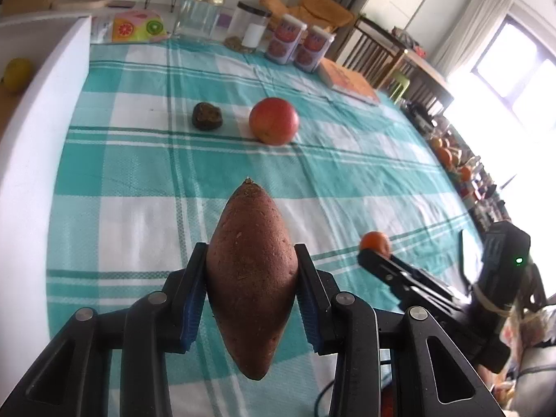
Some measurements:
Prompt: How far away does the apple sit from the point where this was shot?
a) 541 mm b) 177 mm c) 309 mm
Response: c

Prompt: need width of the apple
a) 119 mm b) 67 mm c) 211 mm
Response: b

Prompt: What is the Euclidean distance between the checked cloth at (334, 167) and the apple at (273, 120)?
a) 34 mm b) 87 mm c) 139 mm d) 54 mm
Response: c

